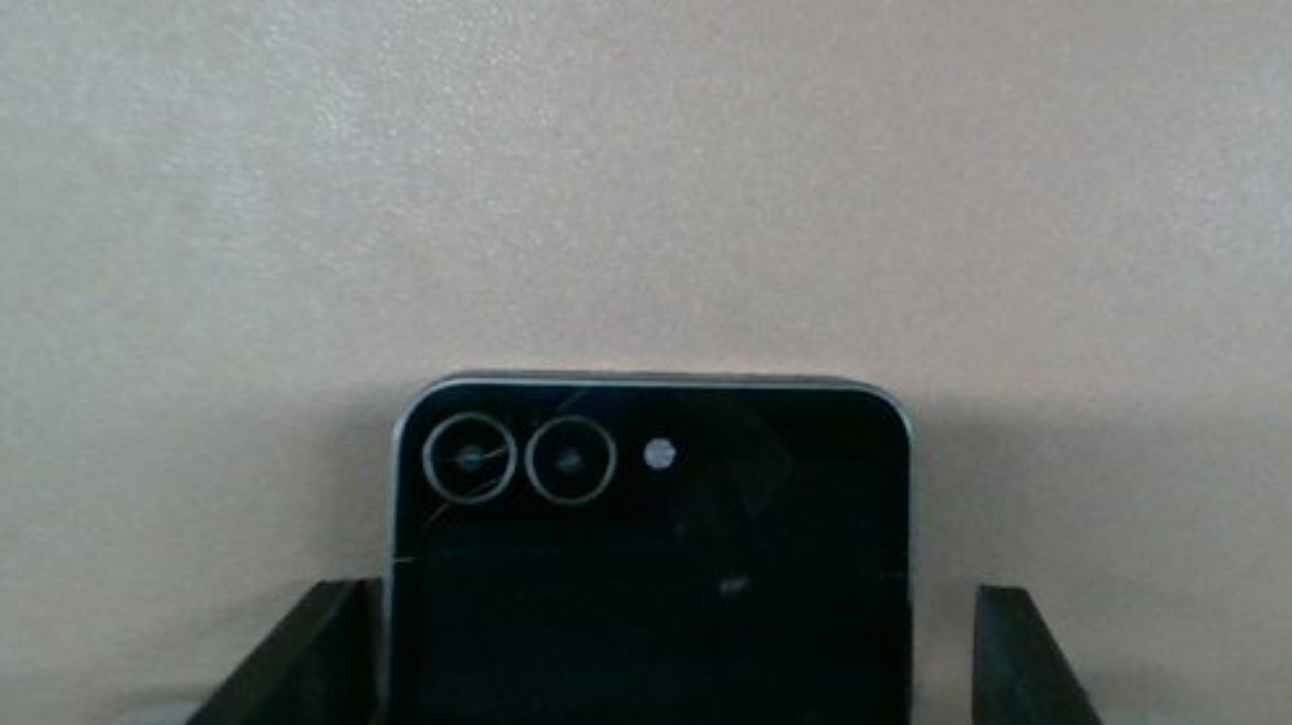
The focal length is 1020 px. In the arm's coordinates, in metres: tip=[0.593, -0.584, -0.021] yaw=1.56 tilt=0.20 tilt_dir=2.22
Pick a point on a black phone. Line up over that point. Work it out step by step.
Black phone: at (649, 623)
Spot straight below the gripper: (677, 609)
Error right in the image: about -0.006 m
Error up in the image: about 0.006 m
Image right, in the arm's axes = (cos(yaw), sin(yaw)) = (cos(1.56), sin(1.56)) = (0.011, 1.000)
Image up, in the arm's axes = (-sin(yaw), cos(yaw)) = (-1.000, 0.011)
Move = error right * image right + error up * image up = -0.006 * (0.011, 1.000) + 0.006 * (-1.000, 0.011) = (-0.006, -0.006) m
Target = tip + move = (0.593, -0.584) + (-0.006, -0.006) = (0.587, -0.590) m
Length of the move = sqrt((-0.006)^2 + (-0.006)^2) = 0.008 m
Lined up to begin with (within 0.02 m)? 0.008 < 0.02, so yes
